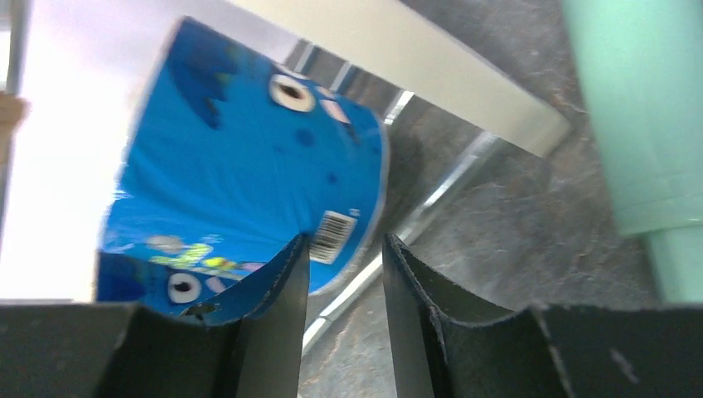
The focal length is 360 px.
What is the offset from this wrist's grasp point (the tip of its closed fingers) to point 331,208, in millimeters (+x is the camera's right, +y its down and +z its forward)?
(-7, -14, 5)

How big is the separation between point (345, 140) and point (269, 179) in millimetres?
39

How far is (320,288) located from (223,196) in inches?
2.53

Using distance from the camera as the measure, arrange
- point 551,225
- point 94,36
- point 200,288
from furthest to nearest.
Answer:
point 94,36 → point 200,288 → point 551,225

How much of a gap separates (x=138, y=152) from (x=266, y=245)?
0.06 meters

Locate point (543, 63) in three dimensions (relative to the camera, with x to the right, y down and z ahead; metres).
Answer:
(0.084, -0.060, 0.155)

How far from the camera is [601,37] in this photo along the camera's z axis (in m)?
0.11

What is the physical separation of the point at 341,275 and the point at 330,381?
0.320 ft

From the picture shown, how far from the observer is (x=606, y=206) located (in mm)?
128

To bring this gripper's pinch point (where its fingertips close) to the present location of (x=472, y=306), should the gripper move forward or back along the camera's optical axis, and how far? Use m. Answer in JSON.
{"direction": "back", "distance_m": 0.075}

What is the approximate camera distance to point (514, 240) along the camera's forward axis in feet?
0.50

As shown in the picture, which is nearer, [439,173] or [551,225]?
[551,225]

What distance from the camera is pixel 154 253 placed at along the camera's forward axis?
0.15m

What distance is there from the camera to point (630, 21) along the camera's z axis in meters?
0.10

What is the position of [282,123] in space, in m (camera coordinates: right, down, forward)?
(-0.028, -0.031, 0.146)

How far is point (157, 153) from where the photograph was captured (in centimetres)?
12.7

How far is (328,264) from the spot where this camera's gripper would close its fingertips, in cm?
2.1

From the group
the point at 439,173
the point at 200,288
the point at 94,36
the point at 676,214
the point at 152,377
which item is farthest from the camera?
the point at 94,36

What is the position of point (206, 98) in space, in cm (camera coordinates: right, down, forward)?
(-5.5, -3.9, 13.6)

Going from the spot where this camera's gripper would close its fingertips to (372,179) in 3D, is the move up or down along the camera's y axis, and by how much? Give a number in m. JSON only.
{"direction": "up", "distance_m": 0.027}

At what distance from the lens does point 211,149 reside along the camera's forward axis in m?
0.14

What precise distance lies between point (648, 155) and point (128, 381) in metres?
0.12

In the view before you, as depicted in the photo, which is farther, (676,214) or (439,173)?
(439,173)

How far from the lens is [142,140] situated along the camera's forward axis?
0.412 ft

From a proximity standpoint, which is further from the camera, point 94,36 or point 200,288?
point 94,36

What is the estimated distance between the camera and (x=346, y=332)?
22.3 cm

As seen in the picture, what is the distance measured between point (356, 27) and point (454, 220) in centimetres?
11.7
